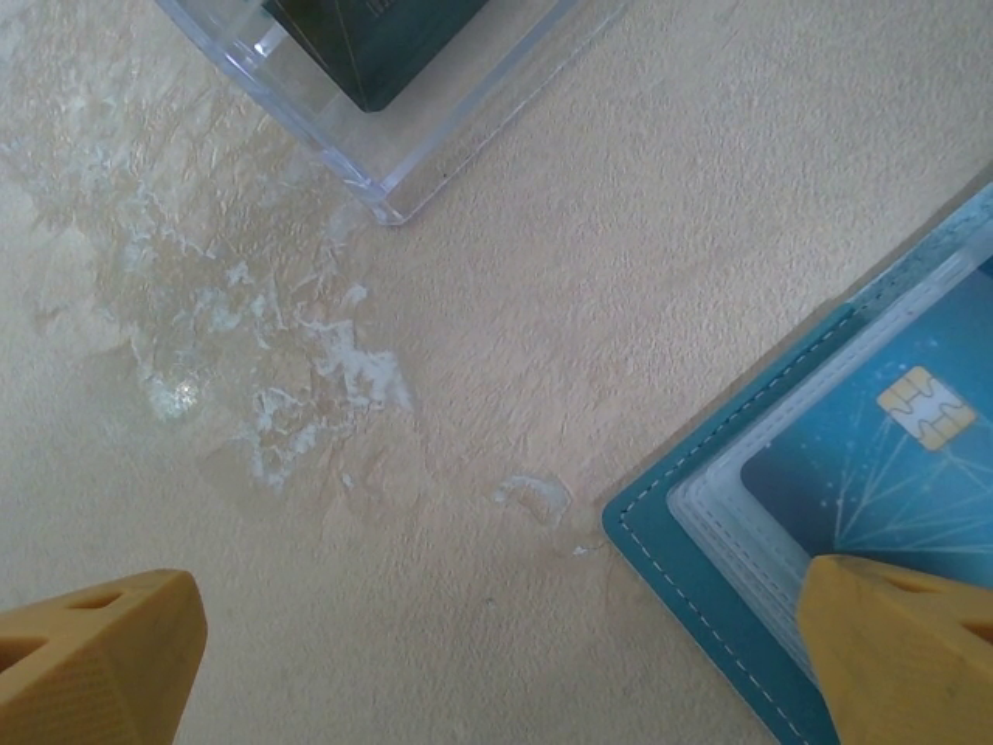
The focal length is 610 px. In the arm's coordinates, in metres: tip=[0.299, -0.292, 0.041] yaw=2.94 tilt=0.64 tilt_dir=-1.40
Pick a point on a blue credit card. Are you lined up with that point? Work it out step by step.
Blue credit card: pixel (880, 474)
Going straight down, the gripper lands at: (528, 562)
Gap right in the picture ≈ 0.060 m
Gap up in the picture ≈ 0.018 m
Picture right, in the arm's axes = (cos(yaw), sin(yaw)) = (cos(2.94), sin(2.94)) = (-0.980, 0.200)
Picture up, in the arm's axes = (-sin(yaw), cos(yaw)) = (-0.200, -0.980)
Move = gap right × picture right + gap up × picture up = 0.060 × (-0.980, 0.200) + 0.018 × (-0.200, -0.980) = (-0.062, -0.006) m
Target = tip + move = (0.299, -0.292) + (-0.062, -0.006) = (0.237, -0.298) m
Length of the move = √((-0.062)² + (-0.006)²) = 0.062 m
Lined up (within 0.02 m)? 0.062 ≥ 0.02, so no
